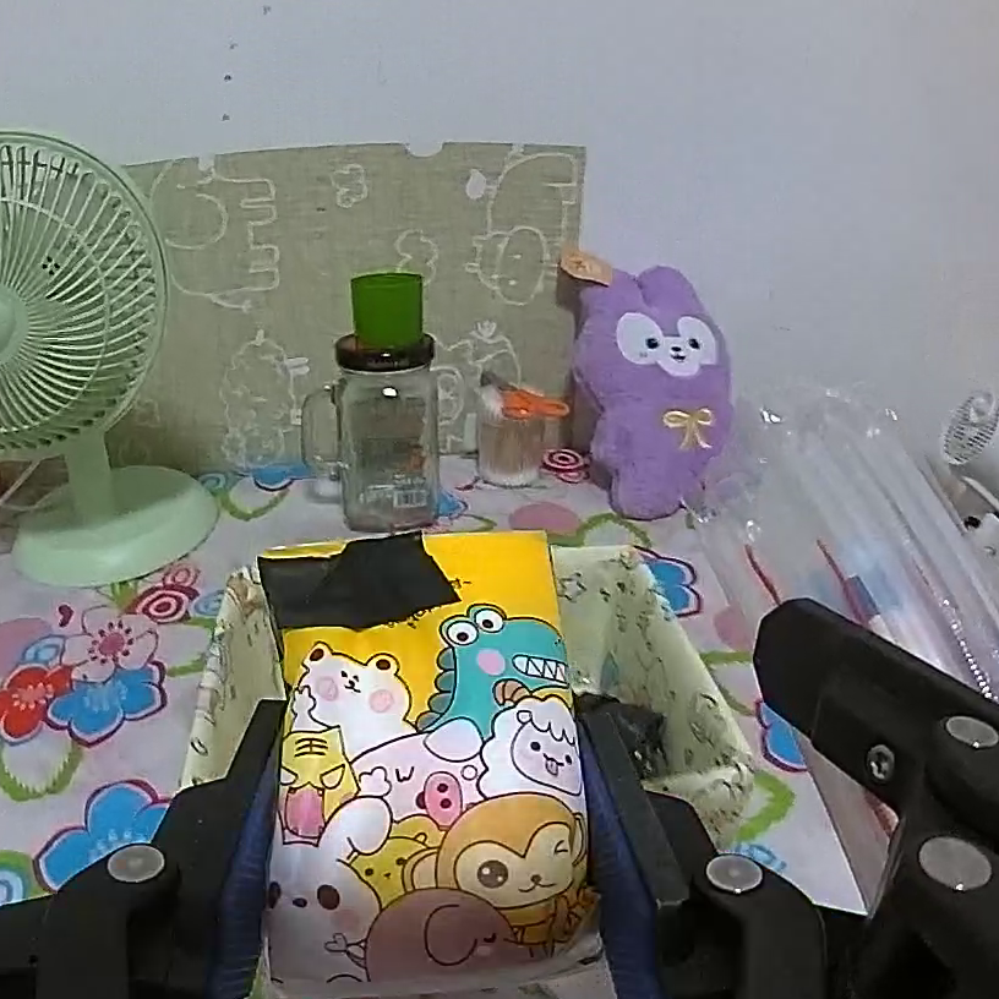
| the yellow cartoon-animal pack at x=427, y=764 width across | 4.1 cm |
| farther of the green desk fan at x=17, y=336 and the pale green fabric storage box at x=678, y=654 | the green desk fan |
